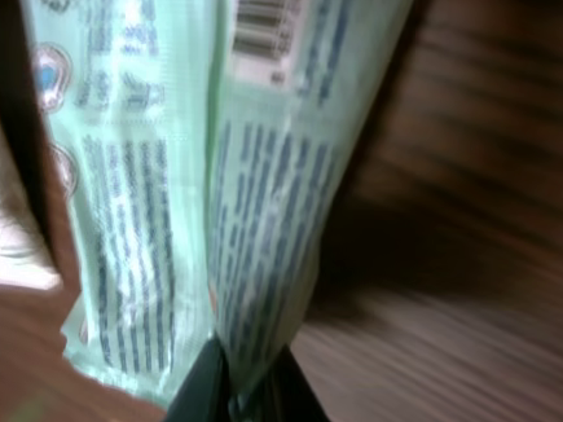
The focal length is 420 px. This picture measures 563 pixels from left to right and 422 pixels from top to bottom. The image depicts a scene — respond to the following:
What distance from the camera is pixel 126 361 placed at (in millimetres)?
138

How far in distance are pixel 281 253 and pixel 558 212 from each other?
0.167ft

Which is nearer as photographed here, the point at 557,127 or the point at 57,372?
the point at 557,127

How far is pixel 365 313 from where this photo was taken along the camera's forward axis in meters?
0.103

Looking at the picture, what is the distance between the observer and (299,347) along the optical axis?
117mm

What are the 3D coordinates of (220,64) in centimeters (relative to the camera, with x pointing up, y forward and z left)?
(3.0, 8.6, 1.3)

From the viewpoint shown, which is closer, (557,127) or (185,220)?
(557,127)

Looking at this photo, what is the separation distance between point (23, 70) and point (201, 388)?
0.110m

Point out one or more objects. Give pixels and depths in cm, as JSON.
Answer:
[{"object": "printed barcode", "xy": [263, 17], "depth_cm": 7.7}]

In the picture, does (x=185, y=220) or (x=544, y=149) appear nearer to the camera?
(x=544, y=149)

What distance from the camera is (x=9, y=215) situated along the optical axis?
0.429 ft

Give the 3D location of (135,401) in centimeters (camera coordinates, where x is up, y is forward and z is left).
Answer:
(-7.9, 16.8, 6.1)

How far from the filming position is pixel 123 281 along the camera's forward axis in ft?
0.407

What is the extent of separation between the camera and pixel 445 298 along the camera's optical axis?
3.66 inches

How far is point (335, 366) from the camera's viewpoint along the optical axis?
11.4cm

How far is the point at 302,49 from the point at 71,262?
4.67 inches

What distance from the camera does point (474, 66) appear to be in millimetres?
74
